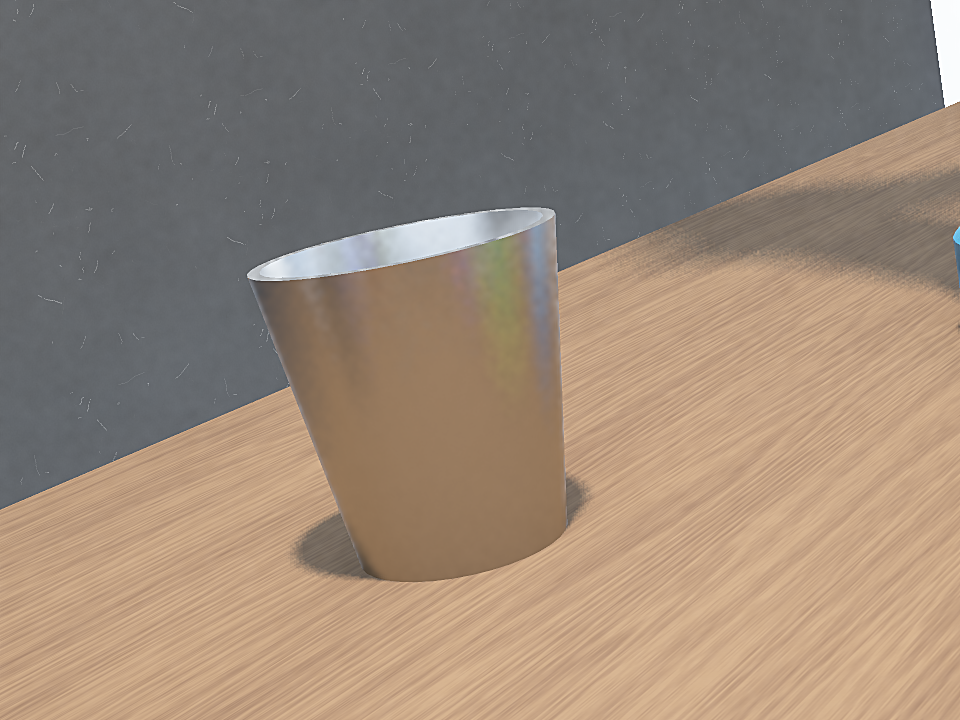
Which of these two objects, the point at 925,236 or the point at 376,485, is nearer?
the point at 376,485

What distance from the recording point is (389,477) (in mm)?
356

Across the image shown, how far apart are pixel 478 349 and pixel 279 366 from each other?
411 mm

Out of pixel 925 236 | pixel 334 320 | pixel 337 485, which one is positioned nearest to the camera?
pixel 334 320

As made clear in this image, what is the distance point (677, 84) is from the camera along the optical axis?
3.402 feet

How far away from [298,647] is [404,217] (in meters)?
0.499

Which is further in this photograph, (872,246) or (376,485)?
(872,246)

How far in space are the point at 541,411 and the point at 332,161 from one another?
1.439 ft

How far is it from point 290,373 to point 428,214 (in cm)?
47.8

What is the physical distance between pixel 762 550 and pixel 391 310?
0.096 meters

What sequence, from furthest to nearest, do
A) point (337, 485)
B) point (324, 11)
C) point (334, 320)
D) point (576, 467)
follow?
point (324, 11)
point (576, 467)
point (337, 485)
point (334, 320)

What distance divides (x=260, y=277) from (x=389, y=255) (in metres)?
0.054

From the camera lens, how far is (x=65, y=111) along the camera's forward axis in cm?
65.3

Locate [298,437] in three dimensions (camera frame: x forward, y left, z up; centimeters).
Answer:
(53.1, 6.2, -2.6)

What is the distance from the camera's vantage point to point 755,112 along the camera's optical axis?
111.9cm

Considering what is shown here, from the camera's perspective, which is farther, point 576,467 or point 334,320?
point 576,467

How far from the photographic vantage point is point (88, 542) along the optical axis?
45.4cm

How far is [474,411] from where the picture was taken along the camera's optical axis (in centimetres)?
35.0

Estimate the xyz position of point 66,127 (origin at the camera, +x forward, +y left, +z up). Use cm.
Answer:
(65.4, 17.2, 9.7)

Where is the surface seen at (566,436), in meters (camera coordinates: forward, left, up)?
(0.464, -0.026, -0.023)

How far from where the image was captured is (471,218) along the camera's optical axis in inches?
15.78

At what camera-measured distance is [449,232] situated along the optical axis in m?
0.404

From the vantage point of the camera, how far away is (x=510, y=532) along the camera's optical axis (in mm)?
362
